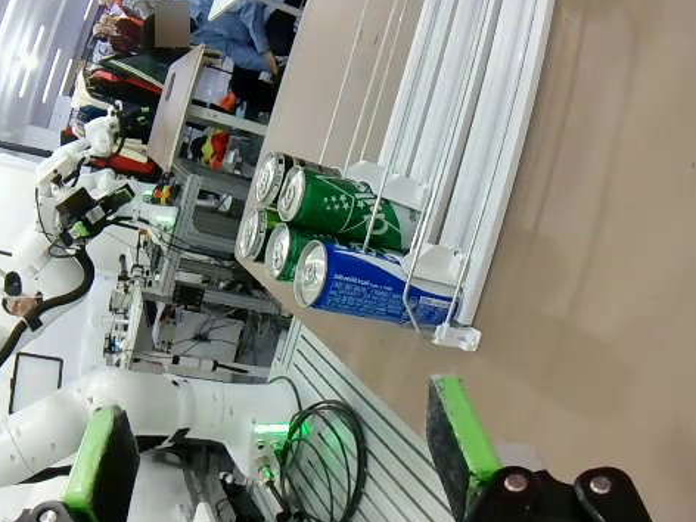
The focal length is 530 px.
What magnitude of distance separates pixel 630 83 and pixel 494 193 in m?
0.15

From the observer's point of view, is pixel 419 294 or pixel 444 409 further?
pixel 419 294

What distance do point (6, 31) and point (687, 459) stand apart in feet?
18.85

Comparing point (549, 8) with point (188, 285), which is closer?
point (549, 8)

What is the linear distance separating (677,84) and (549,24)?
151 millimetres

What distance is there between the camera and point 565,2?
1.321 ft

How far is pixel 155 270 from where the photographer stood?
277.8cm

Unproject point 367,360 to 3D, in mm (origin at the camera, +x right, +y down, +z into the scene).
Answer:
(22, 107, 570)

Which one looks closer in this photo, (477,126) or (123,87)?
(477,126)

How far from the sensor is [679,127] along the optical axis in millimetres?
300

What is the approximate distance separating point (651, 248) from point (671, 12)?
174 millimetres

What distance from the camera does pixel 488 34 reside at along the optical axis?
0.48 m

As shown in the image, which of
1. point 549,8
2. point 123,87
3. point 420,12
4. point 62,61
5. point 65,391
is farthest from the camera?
point 62,61

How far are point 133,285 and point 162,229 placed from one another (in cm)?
34.0

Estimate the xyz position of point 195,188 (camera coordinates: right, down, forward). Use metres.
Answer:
(-0.741, -0.357, 2.524)

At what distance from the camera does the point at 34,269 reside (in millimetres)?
878

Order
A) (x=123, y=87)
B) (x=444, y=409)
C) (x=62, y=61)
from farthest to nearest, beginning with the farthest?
(x=62, y=61) → (x=123, y=87) → (x=444, y=409)

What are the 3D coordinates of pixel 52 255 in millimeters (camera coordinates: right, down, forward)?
(-540, -9, 879)

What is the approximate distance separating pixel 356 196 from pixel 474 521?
407 mm

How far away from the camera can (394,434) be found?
28.86 inches

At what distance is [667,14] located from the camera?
0.31 meters

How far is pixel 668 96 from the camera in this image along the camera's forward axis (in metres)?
0.31

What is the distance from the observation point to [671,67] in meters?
0.31
